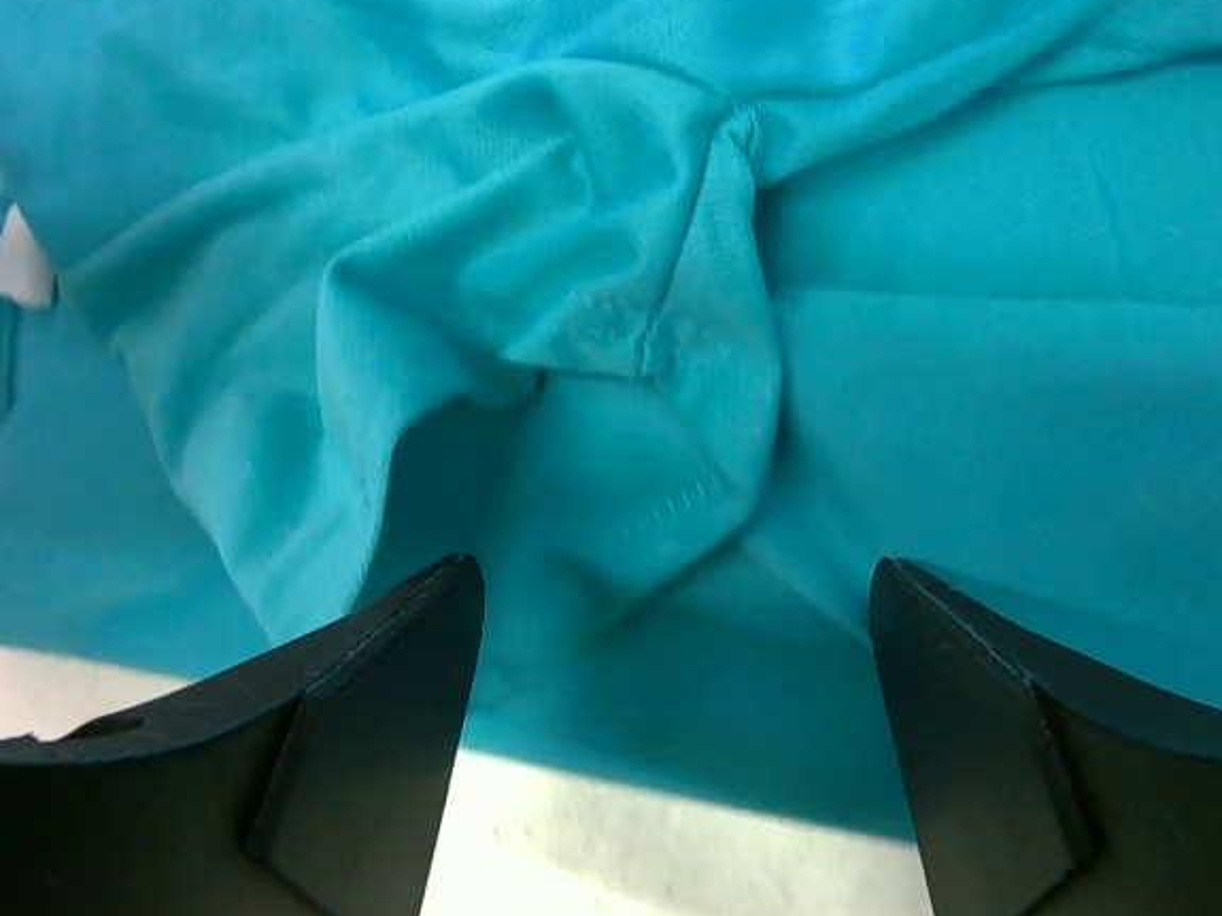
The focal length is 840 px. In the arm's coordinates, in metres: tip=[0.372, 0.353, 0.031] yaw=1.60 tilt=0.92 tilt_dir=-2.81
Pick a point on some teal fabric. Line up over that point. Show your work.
Teal fabric: at (676, 285)
Where the gripper would land: (682, 556)
Gap right in the picture ~ 0.003 m
Gap up in the picture ~ 0.050 m
Picture right, in the arm's axes = (cos(yaw), sin(yaw)) = (cos(1.60), sin(1.60)) = (-0.029, 1.000)
Picture up, in the arm's axes = (-sin(yaw), cos(yaw)) = (-1.000, -0.029)
Move = gap right * picture right + gap up * picture up = 0.003 * (-0.029, 1.000) + 0.050 * (-1.000, -0.029) = (-0.050, 0.002) m
New position = tip + move = (0.372, 0.353) + (-0.050, 0.002) = (0.322, 0.355) m
Distance to move = sqrt((-0.050)**2 + 0.002**2) = 0.050 m
Lined up before the move (within 0.02 m)? 0.050 >= 0.02, so no
